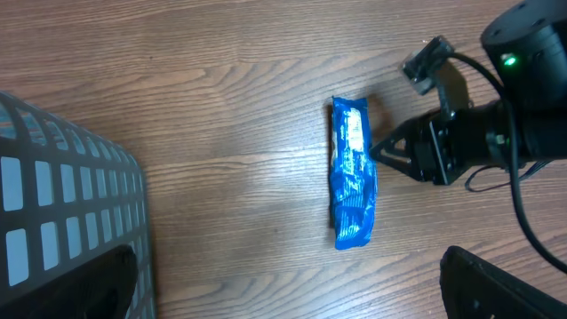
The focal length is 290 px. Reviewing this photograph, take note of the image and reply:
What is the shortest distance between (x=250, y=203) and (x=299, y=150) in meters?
0.10

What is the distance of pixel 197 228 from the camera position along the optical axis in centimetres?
38.1

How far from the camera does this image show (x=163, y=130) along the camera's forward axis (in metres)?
0.39

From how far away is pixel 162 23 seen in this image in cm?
39.4

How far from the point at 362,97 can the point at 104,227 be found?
1.108ft

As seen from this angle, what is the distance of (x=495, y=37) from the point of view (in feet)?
0.66

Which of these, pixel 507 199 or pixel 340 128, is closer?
pixel 340 128

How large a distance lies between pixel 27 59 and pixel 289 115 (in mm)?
356

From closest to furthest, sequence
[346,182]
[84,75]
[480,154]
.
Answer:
[480,154] < [346,182] < [84,75]

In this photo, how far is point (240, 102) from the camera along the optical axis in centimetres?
39.3

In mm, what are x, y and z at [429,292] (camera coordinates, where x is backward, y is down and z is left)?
(-390, 182, -200)

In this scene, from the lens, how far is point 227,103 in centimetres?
39.2

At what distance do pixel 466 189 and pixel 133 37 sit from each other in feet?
1.66

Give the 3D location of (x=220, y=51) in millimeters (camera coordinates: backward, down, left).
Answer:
(-396, -149, 86)

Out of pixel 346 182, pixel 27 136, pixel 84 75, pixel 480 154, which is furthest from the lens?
pixel 84 75

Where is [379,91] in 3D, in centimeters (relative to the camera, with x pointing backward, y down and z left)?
(-40.4, -9.5, -13.5)

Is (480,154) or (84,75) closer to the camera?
(480,154)

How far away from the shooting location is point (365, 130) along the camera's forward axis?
1.217 ft

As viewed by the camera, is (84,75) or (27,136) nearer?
(27,136)

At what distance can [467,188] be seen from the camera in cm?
40.0

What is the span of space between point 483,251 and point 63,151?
19.41 inches

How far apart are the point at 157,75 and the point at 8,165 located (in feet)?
0.89

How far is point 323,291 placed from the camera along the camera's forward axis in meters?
0.38
